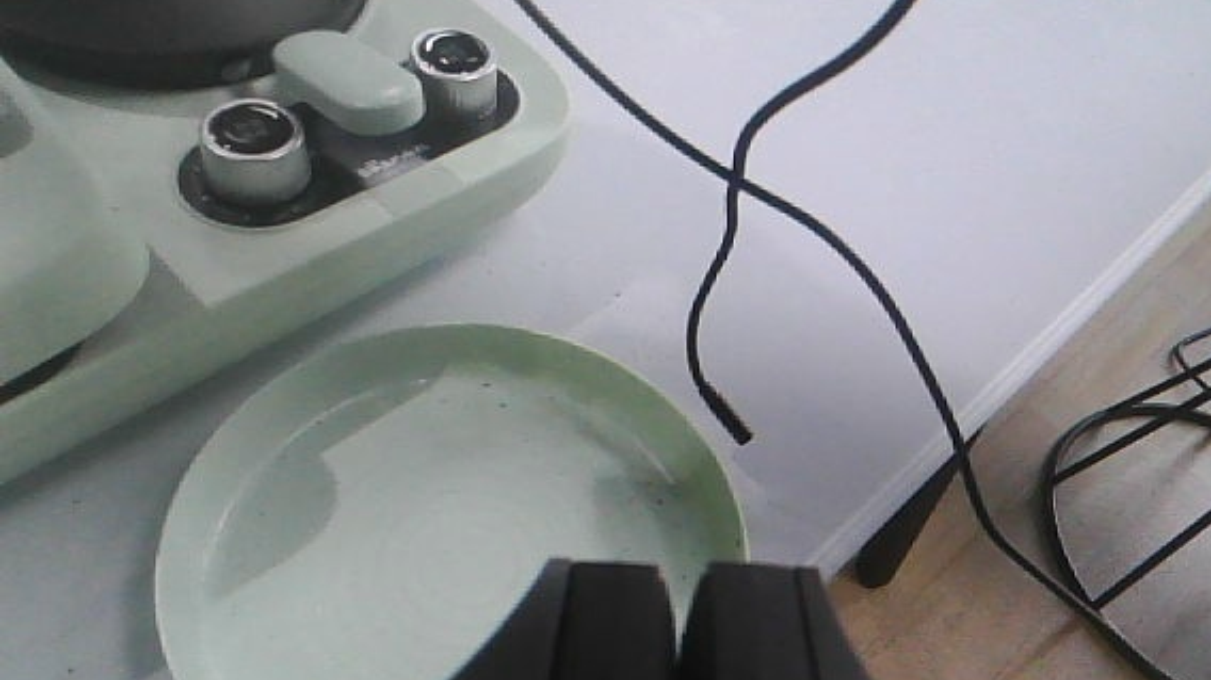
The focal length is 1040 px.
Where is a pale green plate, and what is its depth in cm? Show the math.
Pixel: (380, 502)
Edges: (163, 637), (672, 407)
Span in pixels = sqrt((672 - 163)^2 + (637 - 407)^2) = 559 px
Actual span: about 18.2 cm
Distance from the camera = focal length * actual span / span in pixels = 1040 * 18.2 / 559 = 33.9 cm
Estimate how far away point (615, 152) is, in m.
0.504
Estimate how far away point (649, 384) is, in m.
0.393
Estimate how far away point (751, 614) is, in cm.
10.2
